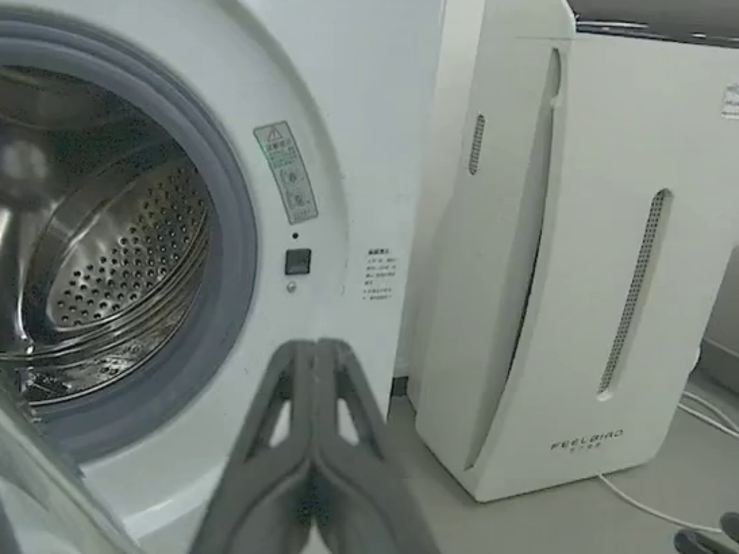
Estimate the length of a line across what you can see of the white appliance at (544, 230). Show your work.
Physical size ≈ 39.9 cm
Edge pixels: (447, 209), (722, 269)
Size in pixels = sqrt((722 - 447)^2 + (269 - 209)^2) = 281 px
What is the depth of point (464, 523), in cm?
98.1
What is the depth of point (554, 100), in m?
0.750
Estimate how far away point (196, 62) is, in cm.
44.5
